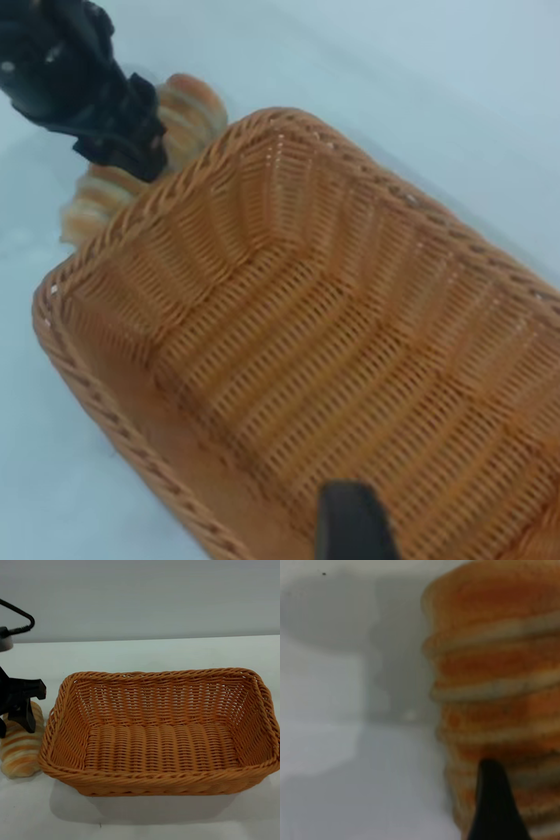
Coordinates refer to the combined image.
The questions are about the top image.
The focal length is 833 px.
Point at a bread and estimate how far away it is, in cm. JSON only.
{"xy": [186, 103], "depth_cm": 49.9}
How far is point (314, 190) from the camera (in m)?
0.483
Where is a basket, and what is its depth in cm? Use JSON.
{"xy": [320, 367], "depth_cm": 48.2}
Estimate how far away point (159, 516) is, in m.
0.472
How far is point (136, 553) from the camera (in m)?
0.466
